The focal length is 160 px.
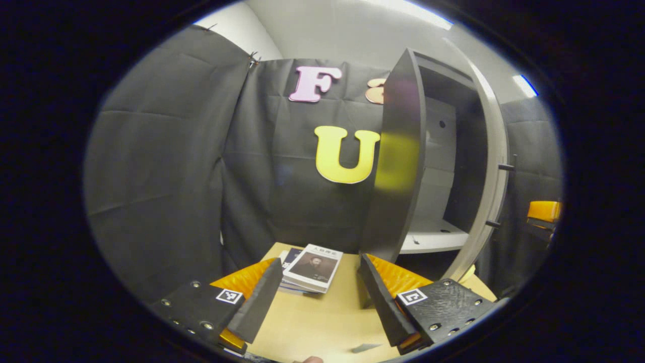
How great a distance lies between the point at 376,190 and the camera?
65.3 centimetres

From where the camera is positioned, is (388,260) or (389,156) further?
(389,156)

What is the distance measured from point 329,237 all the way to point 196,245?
2.503ft

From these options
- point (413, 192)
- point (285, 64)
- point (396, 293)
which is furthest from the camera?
point (285, 64)

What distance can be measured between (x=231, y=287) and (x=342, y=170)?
0.79 meters

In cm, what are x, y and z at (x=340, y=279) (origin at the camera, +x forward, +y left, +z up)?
(63.6, -9.4, -51.6)

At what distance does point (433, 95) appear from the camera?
500mm

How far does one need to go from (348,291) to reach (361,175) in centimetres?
65.3

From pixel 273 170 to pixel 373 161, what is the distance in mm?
538

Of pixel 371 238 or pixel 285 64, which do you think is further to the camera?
pixel 285 64

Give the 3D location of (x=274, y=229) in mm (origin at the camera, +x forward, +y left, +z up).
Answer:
(895, 278, -309)

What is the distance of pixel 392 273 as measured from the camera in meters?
0.10

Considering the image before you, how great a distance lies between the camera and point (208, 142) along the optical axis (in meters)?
0.69

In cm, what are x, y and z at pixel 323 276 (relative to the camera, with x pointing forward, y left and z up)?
(51.5, -1.0, -39.6)

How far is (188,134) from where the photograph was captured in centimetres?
55.5

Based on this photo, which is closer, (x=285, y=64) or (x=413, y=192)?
(x=413, y=192)

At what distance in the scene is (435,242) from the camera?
0.39m

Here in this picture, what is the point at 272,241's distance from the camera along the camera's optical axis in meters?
0.91

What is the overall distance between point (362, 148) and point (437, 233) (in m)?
0.60

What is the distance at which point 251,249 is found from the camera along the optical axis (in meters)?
0.90

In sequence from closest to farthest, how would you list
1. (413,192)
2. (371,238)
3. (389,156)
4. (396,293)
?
(396,293)
(413,192)
(389,156)
(371,238)

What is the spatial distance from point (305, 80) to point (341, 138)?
0.52 metres

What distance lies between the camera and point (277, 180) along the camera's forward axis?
2.826 ft
